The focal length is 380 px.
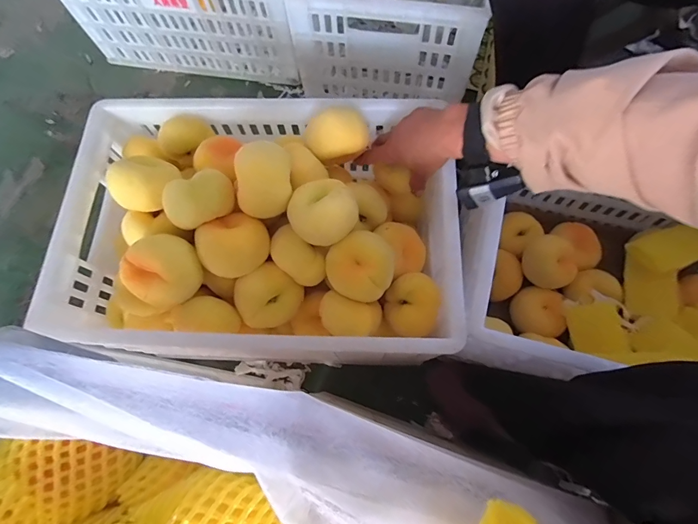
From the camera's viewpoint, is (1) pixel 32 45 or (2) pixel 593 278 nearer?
(2) pixel 593 278

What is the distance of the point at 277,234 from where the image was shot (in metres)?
0.45

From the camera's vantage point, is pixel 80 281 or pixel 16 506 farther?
pixel 80 281

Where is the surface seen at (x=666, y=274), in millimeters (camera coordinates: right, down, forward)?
(461, 18, 551)

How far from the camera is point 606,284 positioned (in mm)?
585

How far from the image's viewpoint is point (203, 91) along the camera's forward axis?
85.6 cm

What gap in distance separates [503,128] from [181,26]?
0.68m

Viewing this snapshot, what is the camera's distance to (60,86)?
81.4 centimetres

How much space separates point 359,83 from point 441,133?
14.25 inches

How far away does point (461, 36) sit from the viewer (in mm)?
574

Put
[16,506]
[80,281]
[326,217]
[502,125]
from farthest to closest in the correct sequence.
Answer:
[80,281], [326,217], [502,125], [16,506]

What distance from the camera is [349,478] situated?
24.4 centimetres

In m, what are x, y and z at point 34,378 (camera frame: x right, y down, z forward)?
(-0.150, 0.056, 0.181)

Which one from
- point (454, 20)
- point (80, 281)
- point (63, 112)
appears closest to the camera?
point (80, 281)

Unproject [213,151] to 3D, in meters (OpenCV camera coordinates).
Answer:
(-0.166, -0.135, 0.467)

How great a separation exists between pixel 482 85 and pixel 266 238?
0.62 metres

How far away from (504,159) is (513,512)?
0.29 metres

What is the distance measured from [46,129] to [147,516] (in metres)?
0.86

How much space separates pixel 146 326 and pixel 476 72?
78.9 centimetres

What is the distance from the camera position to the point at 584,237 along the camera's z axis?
1.994 ft

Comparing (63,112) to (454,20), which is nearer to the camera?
(454,20)

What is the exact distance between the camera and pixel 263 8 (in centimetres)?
66.1

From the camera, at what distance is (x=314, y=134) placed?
1.500ft
